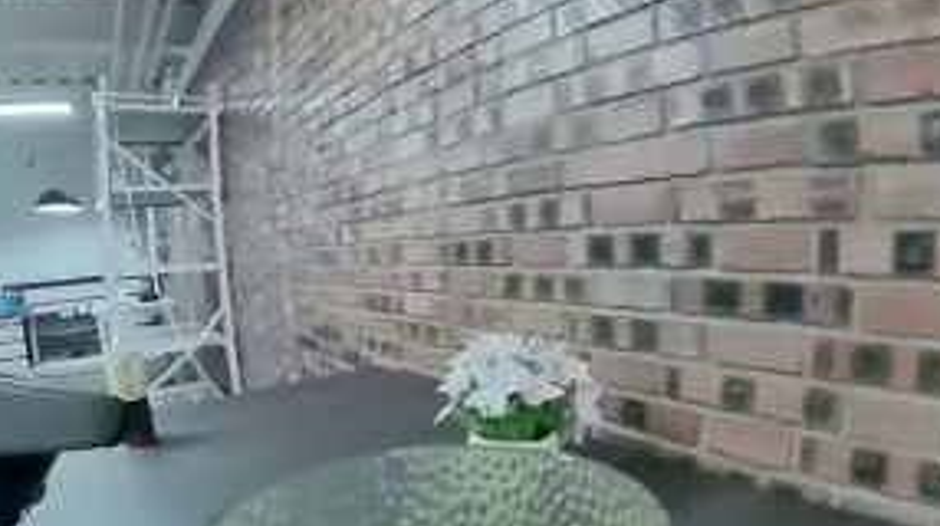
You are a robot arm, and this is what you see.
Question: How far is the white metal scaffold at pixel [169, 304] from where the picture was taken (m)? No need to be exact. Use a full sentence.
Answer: From the viewpoint of this photo, the white metal scaffold at pixel [169, 304] is 3.15 m away.

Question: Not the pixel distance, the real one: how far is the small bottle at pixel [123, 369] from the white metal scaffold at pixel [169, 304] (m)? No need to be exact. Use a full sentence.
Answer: The distance separating the small bottle at pixel [123, 369] and the white metal scaffold at pixel [169, 304] is roughly 2.72 m.

